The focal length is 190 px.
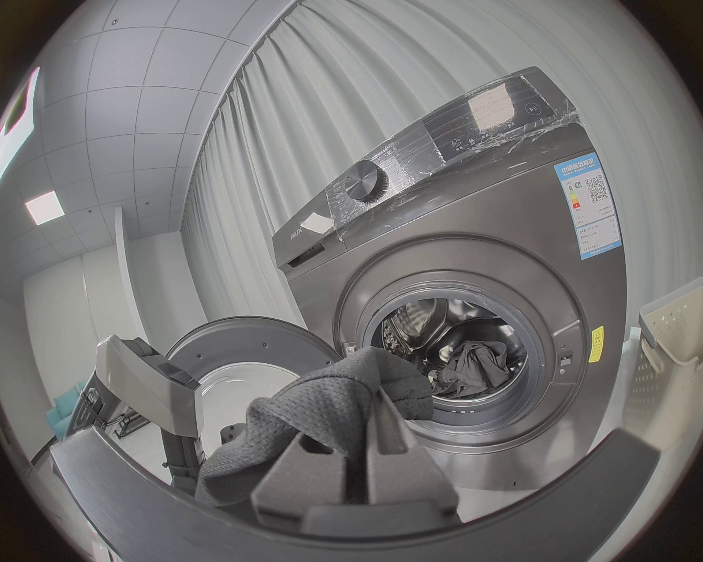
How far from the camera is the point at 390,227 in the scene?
270 millimetres

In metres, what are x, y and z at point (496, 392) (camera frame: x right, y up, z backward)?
(0.309, -0.240, -0.311)

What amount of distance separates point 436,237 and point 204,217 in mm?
2921

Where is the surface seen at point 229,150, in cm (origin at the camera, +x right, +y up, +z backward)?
(-117.2, 124.0, -139.9)

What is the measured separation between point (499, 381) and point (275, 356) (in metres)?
0.532

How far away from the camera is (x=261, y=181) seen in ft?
3.867

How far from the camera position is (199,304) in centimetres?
312.7

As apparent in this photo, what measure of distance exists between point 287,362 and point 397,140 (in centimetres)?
42.4

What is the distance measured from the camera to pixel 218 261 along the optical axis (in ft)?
6.613

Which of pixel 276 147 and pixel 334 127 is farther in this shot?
pixel 276 147

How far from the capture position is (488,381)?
0.381m

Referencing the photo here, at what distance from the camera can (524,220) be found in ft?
0.554

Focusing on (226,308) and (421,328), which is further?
(226,308)

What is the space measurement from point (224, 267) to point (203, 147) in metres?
1.769

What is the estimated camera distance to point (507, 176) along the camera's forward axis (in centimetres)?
16.4

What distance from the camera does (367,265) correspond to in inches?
12.65

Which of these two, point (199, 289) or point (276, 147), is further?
point (199, 289)
